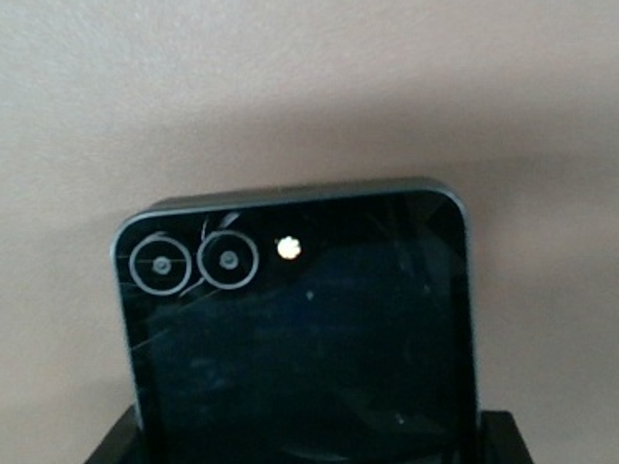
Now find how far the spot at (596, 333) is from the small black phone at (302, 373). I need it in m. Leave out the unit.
0.090
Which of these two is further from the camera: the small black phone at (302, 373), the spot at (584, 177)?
spot at (584, 177)
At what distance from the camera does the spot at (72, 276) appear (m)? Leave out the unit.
0.177
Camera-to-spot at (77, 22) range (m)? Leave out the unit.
0.159
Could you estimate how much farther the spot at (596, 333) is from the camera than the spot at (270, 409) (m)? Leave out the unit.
0.034
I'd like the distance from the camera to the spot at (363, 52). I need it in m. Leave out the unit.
0.158
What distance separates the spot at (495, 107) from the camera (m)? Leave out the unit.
0.161
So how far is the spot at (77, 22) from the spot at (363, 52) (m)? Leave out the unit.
0.070
